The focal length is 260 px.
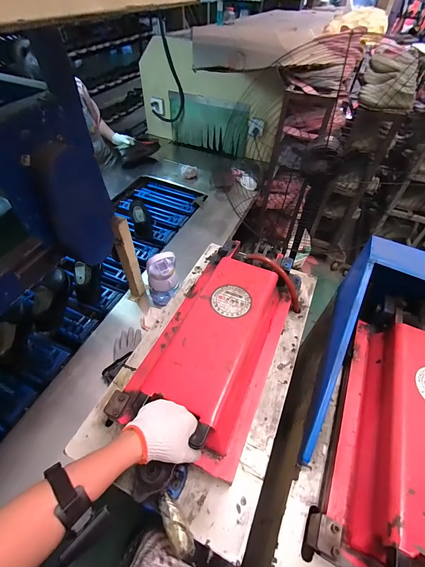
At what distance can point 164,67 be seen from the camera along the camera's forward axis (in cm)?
161.8

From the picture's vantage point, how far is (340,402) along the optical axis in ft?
2.026

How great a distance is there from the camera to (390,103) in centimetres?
147.8

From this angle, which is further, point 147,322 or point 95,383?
point 147,322

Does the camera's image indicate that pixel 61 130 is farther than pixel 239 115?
No

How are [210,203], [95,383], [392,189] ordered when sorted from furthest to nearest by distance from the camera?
[392,189]
[210,203]
[95,383]

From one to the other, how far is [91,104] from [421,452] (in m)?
1.976

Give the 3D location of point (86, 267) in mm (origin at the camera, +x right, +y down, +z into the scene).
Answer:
(-468, -59, 986)

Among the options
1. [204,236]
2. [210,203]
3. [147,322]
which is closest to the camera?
[147,322]

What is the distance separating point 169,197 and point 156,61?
866 millimetres

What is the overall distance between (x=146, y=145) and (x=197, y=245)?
0.841m

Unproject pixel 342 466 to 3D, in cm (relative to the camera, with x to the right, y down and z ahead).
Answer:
(25.3, 35.5, 51.6)

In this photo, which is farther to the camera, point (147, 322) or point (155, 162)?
point (155, 162)

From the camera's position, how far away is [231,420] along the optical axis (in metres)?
0.541

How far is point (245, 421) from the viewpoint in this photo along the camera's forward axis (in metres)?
0.558

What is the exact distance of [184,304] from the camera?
753mm

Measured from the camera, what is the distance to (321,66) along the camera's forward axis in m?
1.259

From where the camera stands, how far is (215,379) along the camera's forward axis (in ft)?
1.732

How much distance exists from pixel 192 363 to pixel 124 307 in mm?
504

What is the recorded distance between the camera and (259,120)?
1553 millimetres

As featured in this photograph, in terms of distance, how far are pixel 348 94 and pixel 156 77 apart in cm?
114.9

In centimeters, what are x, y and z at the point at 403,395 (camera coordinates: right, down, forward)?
(37.8, 22.2, 52.5)

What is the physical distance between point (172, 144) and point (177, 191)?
0.592 m
